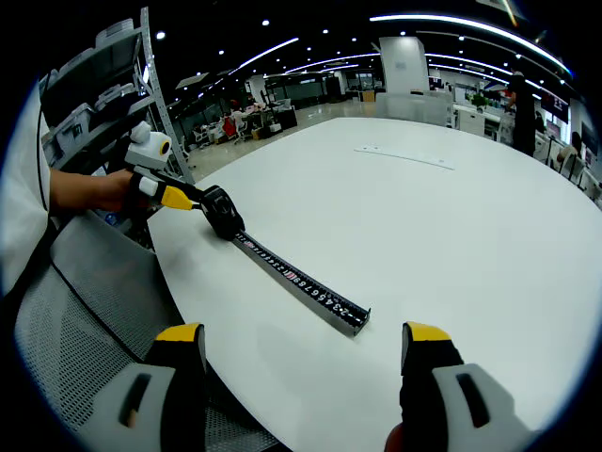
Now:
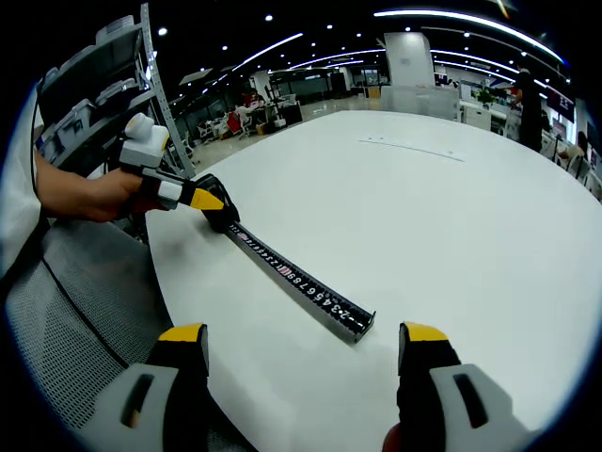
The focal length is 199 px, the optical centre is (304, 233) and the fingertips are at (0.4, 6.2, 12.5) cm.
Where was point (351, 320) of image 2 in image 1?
[350, 316]
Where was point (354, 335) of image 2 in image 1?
[353, 329]
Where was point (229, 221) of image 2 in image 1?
[235, 230]
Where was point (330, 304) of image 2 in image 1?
[332, 303]
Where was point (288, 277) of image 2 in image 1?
[294, 281]
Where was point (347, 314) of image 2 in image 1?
[346, 311]
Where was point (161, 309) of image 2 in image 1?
[172, 311]
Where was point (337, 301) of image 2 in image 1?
[337, 301]
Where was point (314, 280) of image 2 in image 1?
[317, 283]
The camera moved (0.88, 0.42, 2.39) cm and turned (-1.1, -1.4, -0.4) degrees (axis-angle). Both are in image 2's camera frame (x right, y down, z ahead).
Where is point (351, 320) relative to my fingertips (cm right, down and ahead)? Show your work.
In image 1: (350, 316)
Lens distortion: small
With the camera's turn undone = (350, 316) rotated by (1.1, 1.4, 0.4) degrees = (354, 312)
Parallax in y = 312 - 320 = -8 px, too small to triangulate
Depth by eye ≈ 14.7 cm
Right of the camera ≈ 3.8 cm
Down from the camera ≈ 7.0 cm
From the fingertips = (right, down, depth) - fingertips = (3.8, 7.0, 14.7) - (0.4, 6.2, 12.5) = (3.4, 0.8, 2.2) cm
If I closed now, would that point be between the fingertips? no
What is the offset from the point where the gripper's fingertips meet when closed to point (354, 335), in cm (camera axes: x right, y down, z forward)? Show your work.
In image 1: (353, 329)
Lens distortion: noticeable, but triangulation still works here
With the camera's turn undone = (353, 329) rotated by (1.1, 1.4, 0.4) degrees = (357, 325)
Parallax in y = 325 - 335 = -10 px
Pixels from centre = 325 - 233 = 92 px
Depth = (focal length · move down - pixels from centre · move ahead) / parallax = (199 · 0.42 - 92 · 2.39) / (-10) = (83.58 - 219.88) / (-10) = -136.3 / (-10) = 13.6 cm
Right of the camera ≈ 3.8 cm
Down from the camera ≈ 7.9 cm
From the fingertips = (right, down, depth) - fingertips = (3.8, 7.9, 13.6) - (0.4, 6.2, 12.5) = (3.4, 1.7, 1.1) cm
If I closed now, would that point be between the fingertips? maybe
